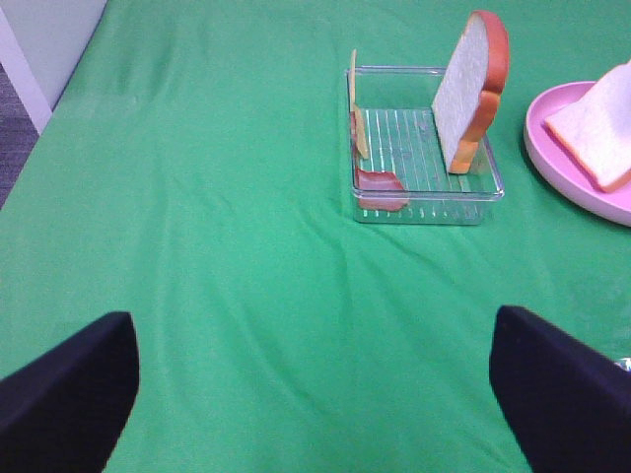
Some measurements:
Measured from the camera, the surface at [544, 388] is 98 mm away.
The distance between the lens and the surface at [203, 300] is 406 mm.
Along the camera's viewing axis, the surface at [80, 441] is 93 mm out.
